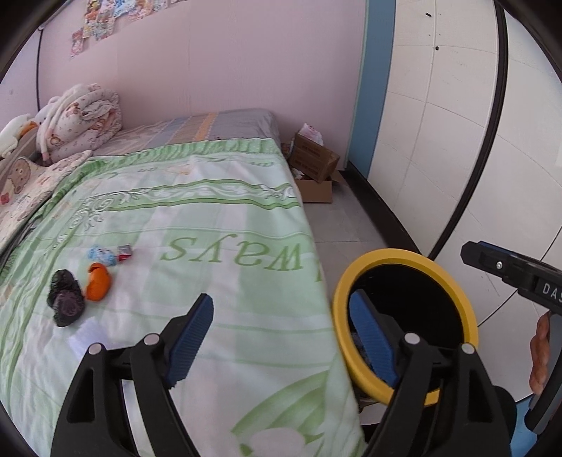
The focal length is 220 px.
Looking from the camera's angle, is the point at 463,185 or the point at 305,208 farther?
the point at 305,208

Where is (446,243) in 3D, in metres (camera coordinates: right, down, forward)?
(0.677, 0.016, 0.698)

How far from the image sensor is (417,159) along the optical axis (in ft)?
2.701

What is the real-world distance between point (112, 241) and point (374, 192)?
4.437 ft

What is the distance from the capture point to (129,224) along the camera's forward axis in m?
0.361

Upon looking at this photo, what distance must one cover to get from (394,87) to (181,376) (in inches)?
53.46

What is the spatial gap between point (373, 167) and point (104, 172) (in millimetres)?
1443

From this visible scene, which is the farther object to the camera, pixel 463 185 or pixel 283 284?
pixel 463 185

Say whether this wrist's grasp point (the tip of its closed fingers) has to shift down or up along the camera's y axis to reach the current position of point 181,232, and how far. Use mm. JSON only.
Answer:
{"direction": "up", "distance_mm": 46}

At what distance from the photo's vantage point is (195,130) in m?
0.923

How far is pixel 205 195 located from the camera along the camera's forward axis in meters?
0.433

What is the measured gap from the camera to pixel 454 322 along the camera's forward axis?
0.279m

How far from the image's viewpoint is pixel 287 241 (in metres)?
0.358

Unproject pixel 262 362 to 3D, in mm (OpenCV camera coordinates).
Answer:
(-20, 131, 203)

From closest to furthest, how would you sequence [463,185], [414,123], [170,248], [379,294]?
[170,248]
[379,294]
[463,185]
[414,123]

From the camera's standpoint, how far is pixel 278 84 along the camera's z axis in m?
1.216

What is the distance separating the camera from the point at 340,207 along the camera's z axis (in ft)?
4.682

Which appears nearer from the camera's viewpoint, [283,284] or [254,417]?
[254,417]

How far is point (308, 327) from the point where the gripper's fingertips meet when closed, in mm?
137

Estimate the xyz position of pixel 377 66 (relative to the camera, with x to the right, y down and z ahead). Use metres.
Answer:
(0.607, -1.092, 0.929)

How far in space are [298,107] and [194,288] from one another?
150.4 cm

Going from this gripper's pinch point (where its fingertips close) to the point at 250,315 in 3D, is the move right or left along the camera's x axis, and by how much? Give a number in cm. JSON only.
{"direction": "left", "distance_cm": 3.6}

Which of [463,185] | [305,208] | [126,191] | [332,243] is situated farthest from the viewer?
[305,208]

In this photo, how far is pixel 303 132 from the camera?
1231mm

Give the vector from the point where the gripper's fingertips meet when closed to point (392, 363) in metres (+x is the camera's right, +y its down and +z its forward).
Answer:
(0.041, 0.011, -0.068)

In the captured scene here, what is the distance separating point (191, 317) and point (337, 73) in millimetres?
1684

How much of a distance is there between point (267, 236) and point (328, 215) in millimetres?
1047
